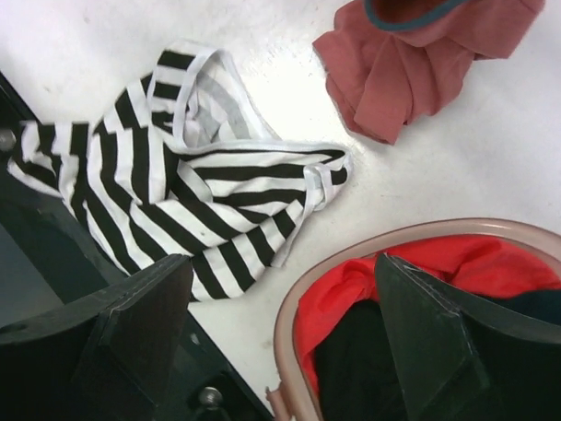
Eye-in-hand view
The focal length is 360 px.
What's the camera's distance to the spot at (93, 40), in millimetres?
The depth is 475 mm.
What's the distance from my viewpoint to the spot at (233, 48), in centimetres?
The spot at (233, 48) sits about 45.6 cm away.
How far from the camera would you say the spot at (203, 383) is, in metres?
It's roughly 0.484 m from the lens.
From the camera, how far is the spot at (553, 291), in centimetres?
Looks like 34.6 cm.
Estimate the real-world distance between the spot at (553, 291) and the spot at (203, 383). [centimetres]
That's roughly 42.1 cm.
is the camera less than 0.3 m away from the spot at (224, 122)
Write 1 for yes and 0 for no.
0
